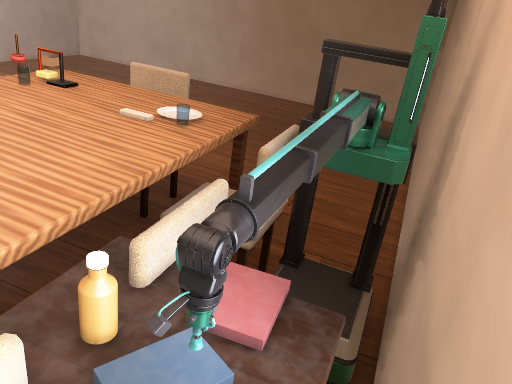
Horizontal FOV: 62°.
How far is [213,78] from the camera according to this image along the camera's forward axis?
23.186ft

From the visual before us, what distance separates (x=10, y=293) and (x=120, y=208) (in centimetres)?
97.8

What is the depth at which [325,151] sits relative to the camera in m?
1.056

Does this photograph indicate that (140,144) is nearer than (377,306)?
Yes

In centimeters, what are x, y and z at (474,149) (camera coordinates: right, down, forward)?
(50.9, -9.9, 99.7)

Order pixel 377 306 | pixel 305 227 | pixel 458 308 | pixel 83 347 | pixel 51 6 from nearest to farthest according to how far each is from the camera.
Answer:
pixel 458 308, pixel 83 347, pixel 305 227, pixel 377 306, pixel 51 6

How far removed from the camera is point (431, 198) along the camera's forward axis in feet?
5.390

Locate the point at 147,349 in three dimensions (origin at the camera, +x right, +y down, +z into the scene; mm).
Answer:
(-199, 289, 785)

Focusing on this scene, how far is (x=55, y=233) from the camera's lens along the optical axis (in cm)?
123.3

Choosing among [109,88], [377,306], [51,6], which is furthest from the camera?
[51,6]

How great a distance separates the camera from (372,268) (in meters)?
1.945

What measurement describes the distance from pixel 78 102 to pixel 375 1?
15.721 ft

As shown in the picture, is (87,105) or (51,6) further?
(51,6)

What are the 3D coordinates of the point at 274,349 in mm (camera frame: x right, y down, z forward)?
(37, 319, 866)

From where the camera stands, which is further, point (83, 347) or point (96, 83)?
point (96, 83)

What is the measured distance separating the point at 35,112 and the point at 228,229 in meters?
1.825

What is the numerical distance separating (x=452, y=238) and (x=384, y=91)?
220.84 inches

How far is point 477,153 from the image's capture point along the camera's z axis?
94.3cm

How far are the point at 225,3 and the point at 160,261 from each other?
20.777ft

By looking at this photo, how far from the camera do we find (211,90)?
21.662ft

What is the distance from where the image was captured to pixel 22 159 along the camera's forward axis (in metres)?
1.581

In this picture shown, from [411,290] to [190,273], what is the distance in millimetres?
1016

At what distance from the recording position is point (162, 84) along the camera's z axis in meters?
2.869
